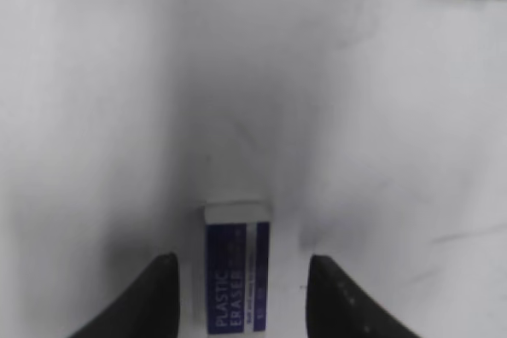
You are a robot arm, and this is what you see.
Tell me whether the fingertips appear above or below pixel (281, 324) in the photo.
above
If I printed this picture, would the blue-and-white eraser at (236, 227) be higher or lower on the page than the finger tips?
higher
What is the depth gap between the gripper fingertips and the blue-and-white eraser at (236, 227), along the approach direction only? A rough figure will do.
8mm
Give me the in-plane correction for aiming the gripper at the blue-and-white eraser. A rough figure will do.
1mm to the left, 14mm up
